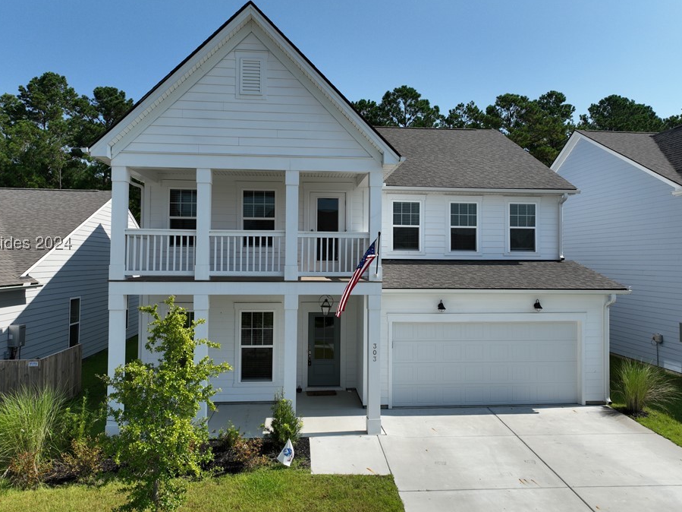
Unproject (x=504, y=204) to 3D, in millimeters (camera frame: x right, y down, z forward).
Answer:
(4921, -1546, 13214)

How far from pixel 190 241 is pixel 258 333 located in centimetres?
313

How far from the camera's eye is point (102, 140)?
31.4ft

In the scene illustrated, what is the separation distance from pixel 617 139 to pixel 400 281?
40.6 feet

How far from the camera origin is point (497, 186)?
13.0m

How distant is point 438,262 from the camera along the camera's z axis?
1285 cm

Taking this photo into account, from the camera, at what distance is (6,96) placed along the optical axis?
34.9 m

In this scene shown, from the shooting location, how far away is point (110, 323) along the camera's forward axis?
32.0 ft

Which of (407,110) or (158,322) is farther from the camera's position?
(407,110)

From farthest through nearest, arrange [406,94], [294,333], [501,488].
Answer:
[406,94], [294,333], [501,488]

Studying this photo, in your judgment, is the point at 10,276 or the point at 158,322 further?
the point at 10,276

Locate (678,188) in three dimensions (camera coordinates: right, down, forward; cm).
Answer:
(1056, -210, 1355)

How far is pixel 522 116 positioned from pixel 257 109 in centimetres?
3450

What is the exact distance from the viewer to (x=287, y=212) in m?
9.80

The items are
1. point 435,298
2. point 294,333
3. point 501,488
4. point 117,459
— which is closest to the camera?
point 117,459

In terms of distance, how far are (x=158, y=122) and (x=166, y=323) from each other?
5.60m

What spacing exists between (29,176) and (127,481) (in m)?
33.8

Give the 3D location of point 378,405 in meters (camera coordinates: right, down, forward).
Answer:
(0.83, 3.22, 9.68)

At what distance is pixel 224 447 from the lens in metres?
8.81

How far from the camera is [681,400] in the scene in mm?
11580

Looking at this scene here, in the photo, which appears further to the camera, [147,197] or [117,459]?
[147,197]

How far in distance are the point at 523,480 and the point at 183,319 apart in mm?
6326

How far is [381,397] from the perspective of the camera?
11.4m
